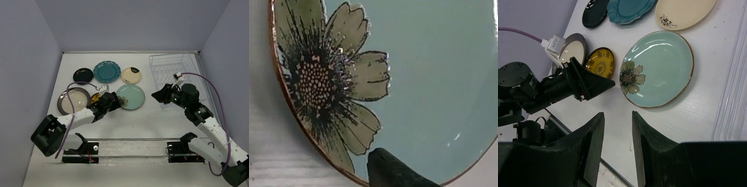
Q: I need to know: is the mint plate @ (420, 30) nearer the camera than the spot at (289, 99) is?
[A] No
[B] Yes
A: [A]
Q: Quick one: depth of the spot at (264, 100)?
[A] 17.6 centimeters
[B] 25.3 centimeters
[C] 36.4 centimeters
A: [A]
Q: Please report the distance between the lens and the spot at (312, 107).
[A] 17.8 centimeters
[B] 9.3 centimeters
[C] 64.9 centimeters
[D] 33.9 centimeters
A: [A]
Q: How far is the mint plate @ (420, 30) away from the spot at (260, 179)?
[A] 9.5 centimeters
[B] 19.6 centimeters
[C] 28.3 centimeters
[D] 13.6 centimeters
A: [D]
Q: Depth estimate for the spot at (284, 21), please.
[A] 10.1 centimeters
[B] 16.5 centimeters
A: [B]
